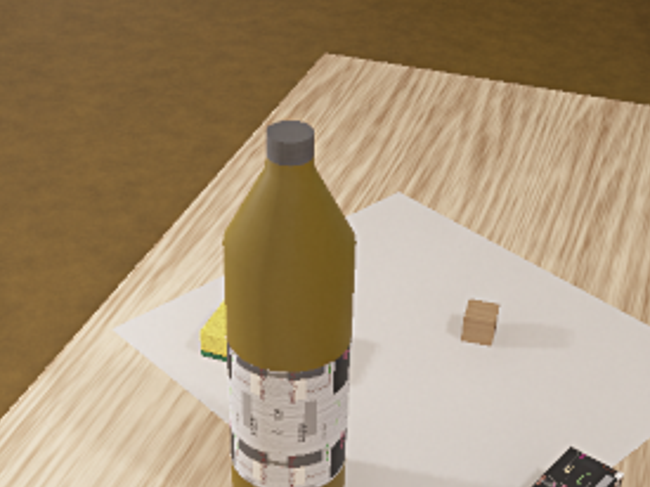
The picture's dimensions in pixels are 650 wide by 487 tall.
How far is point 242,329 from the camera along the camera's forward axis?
71.8 cm

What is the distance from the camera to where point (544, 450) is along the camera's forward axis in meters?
0.887

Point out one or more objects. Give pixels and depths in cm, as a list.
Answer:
- bottle (289, 336): 70.6 cm

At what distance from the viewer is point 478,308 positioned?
100.2cm

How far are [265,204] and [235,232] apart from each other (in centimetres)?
3.3

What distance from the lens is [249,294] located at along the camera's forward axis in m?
0.697

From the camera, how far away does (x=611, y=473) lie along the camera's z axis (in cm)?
81.0

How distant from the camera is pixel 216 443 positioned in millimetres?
885

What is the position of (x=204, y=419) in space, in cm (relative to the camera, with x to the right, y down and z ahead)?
(-10.2, 14.9, 90.9)

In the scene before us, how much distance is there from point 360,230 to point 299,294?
480 mm

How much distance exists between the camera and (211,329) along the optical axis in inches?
37.99

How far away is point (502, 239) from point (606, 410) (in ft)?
0.895

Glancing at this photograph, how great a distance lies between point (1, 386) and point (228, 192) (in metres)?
0.906

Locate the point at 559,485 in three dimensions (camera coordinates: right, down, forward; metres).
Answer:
(0.174, 0.179, 0.799)

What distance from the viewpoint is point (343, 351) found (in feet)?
2.431
